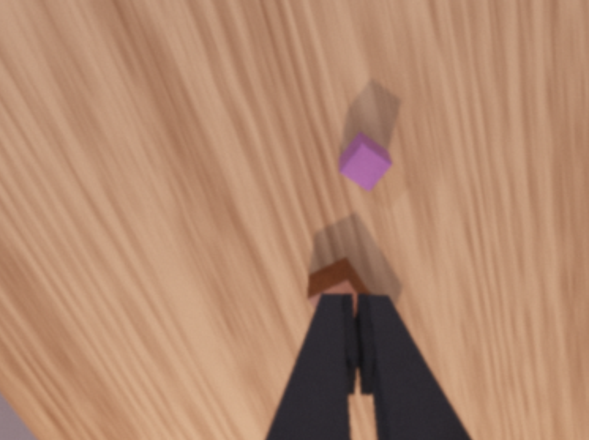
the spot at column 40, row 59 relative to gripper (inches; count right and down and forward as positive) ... -7.7, -0.8, 8.7
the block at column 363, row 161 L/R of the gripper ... right
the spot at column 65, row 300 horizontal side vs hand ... left
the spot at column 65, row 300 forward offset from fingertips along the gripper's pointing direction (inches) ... 8.7
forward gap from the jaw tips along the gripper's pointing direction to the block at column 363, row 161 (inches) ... 7.7
